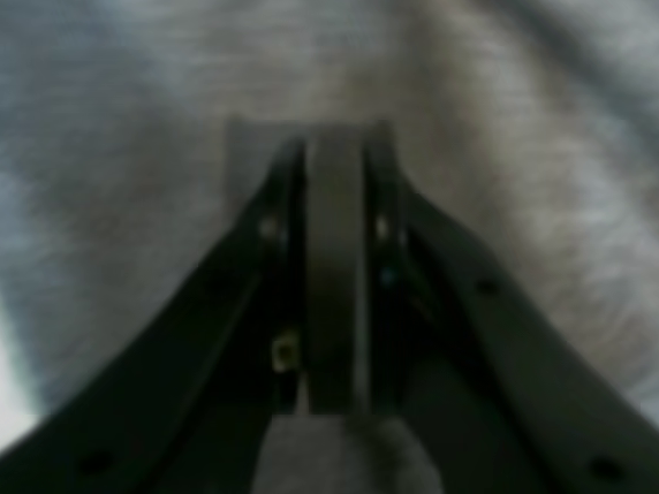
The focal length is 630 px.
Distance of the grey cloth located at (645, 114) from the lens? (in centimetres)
12.7
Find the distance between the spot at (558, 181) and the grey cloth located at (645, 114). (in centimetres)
2.2
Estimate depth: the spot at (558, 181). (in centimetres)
13.1
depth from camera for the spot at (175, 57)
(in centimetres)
16.1
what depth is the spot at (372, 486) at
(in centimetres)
14.6
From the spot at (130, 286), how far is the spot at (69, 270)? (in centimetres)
2.0
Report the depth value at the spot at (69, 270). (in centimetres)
17.3
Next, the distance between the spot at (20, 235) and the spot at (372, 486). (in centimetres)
11.7
